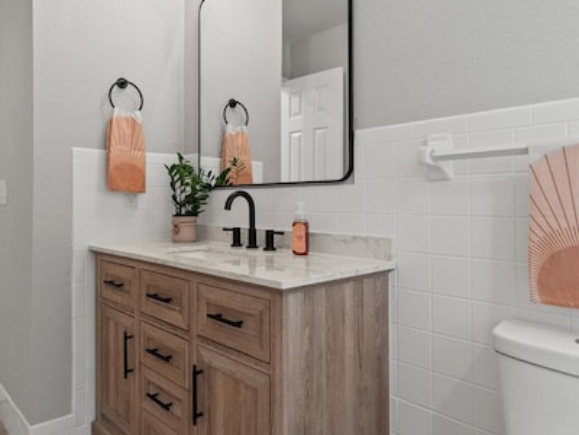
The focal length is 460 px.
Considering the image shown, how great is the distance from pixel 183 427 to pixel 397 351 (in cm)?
73

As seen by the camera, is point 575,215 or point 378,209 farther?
point 378,209

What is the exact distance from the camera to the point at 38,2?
1866 mm

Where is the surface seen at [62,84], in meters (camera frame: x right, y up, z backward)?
(-0.99, 0.58, -1.95)

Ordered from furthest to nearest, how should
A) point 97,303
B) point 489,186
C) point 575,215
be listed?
1. point 97,303
2. point 489,186
3. point 575,215

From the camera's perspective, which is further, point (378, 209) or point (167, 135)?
point (167, 135)

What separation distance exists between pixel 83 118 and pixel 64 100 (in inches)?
4.2

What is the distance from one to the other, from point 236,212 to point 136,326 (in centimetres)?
68

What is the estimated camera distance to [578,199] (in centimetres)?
109

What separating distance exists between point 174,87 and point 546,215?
183 centimetres

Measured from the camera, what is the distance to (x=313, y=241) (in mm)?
1749

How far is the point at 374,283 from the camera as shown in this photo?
144 centimetres

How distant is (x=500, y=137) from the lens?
128 centimetres

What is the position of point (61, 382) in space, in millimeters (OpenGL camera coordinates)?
(-995, -713, -1991)

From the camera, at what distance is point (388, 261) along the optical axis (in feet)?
4.95

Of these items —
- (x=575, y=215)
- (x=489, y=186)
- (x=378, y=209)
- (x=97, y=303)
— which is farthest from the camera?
(x=97, y=303)

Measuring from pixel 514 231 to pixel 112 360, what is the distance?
1581mm

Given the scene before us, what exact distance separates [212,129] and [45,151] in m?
0.75

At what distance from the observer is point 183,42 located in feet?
7.80

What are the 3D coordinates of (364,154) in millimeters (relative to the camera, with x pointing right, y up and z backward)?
(251, 217, -1594)

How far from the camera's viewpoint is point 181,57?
2.37 metres

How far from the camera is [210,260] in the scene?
5.06ft
